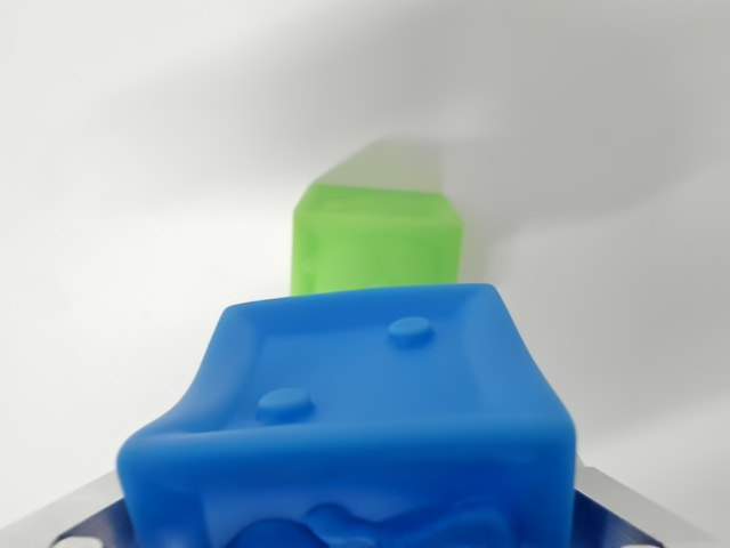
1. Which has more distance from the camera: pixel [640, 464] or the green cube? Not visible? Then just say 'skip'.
pixel [640, 464]
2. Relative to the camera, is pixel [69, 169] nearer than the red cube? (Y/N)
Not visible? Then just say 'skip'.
skip
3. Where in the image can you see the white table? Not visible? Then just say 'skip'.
[126, 204]
